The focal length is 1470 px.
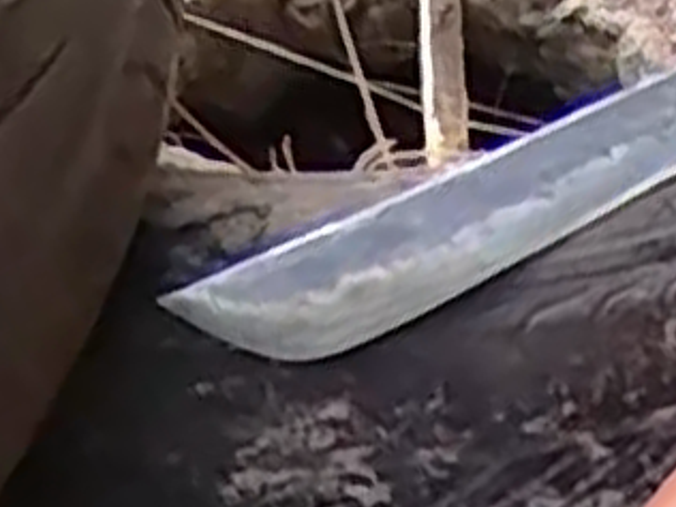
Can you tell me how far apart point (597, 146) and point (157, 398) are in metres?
0.171

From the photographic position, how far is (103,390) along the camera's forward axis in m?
0.477

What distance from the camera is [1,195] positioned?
0.410 metres

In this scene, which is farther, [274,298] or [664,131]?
[664,131]

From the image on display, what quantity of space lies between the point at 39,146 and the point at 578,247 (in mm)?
177

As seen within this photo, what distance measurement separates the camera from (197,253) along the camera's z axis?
49.4 cm

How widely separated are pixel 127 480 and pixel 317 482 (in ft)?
0.211

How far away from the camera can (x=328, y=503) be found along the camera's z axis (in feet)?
1.602

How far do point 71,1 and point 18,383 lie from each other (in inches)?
4.57

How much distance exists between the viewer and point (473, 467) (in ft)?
1.576

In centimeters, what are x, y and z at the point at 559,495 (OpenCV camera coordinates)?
(7.1, 7.8, 49.0)

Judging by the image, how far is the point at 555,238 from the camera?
1.592 feet

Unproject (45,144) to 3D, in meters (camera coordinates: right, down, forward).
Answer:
(-0.085, -0.032, 0.424)

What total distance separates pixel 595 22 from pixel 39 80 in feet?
1.479

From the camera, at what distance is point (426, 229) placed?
0.482 metres

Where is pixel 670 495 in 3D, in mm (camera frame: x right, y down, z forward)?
(88, 64, 405)

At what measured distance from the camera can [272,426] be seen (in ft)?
1.567

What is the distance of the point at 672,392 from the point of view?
0.484m

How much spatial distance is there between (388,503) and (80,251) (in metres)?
0.131
